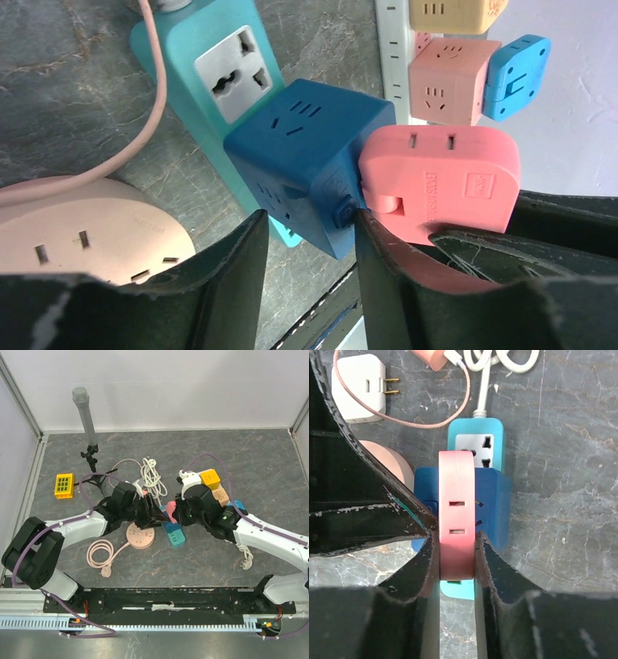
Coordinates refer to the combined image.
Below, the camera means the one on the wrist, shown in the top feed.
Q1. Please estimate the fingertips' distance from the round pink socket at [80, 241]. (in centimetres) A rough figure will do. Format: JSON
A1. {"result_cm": 9}

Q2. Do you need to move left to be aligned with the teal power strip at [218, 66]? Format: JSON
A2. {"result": true}

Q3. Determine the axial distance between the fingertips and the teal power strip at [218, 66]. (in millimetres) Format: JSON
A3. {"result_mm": 44}

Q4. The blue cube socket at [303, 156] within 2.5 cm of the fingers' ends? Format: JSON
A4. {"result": false}

